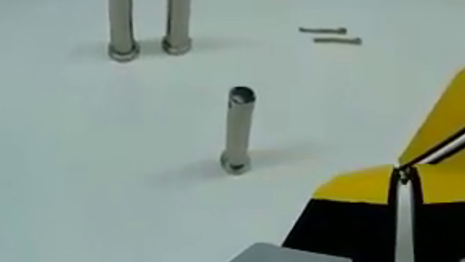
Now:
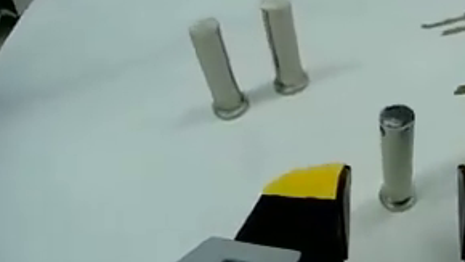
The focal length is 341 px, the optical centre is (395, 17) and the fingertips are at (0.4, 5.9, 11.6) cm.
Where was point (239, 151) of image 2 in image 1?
[119, 95]
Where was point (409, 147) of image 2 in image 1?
[248, 122]
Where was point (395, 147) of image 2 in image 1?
[237, 120]
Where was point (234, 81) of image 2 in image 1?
[131, 29]
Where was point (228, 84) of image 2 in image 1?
[126, 30]
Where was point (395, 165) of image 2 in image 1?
[235, 135]
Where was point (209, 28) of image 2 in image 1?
out of view
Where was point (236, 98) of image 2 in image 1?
[129, 45]
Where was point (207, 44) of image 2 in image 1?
out of view
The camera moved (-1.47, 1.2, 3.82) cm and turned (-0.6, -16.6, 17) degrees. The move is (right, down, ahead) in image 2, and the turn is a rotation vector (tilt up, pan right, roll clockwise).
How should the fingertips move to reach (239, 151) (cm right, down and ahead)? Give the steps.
Match in image 1: (119, 95)
Lens distortion: too large to triangulate
Depth by eye ≈ 17.7 cm
Right of the camera ≈ -9.3 cm
Down from the camera ≈ 8.0 cm
From the fingertips = (right, down, depth) − fingertips = (-9.3, 8.0, 17.7) − (0.4, 5.9, 11.6) = (-9.7, 2.1, 6.1) cm
Between the fingers? no
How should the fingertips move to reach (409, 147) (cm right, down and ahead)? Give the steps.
Match in image 1: (248, 122)
Lens distortion: too large to triangulate
Depth by eye ≈ 13.2 cm
Right of the camera ≈ 0.6 cm
Down from the camera ≈ 5.3 cm
From the fingertips = (right, down, depth) − fingertips = (0.6, 5.3, 13.2) − (0.4, 5.9, 11.6) = (0.2, -0.6, 1.6) cm
Between the fingers? no
